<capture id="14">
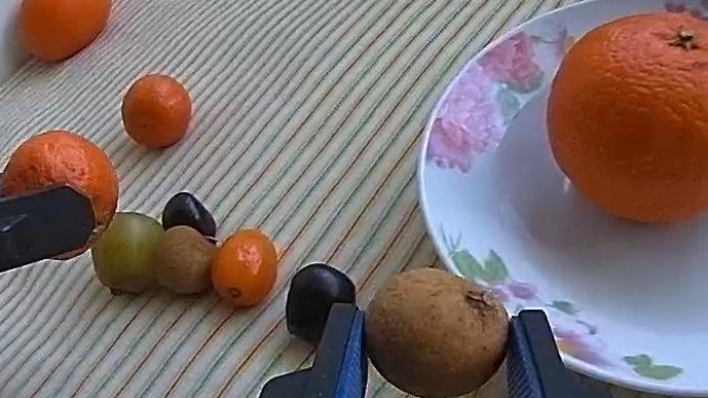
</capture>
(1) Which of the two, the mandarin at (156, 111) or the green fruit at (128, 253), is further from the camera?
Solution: mandarin
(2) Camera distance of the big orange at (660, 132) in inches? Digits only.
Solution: 6.8
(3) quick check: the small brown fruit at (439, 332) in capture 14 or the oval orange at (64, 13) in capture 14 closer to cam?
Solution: small brown fruit
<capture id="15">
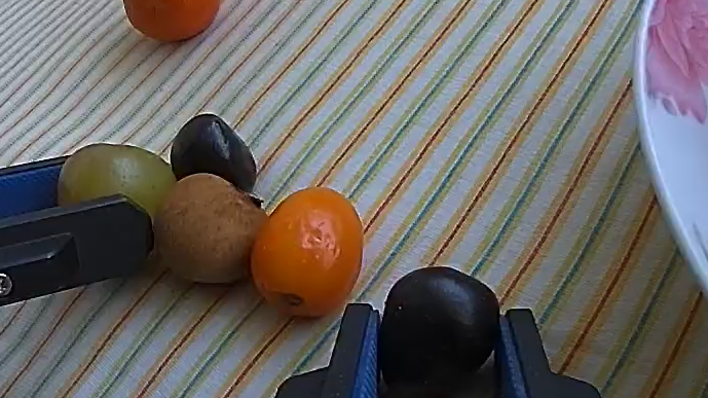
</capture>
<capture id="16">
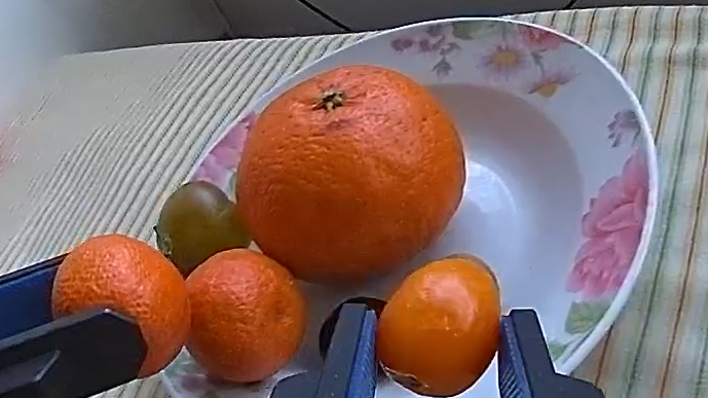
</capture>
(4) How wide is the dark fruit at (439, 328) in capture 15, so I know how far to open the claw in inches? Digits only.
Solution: 0.9
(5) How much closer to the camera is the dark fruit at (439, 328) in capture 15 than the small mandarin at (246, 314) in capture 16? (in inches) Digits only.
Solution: 2.1
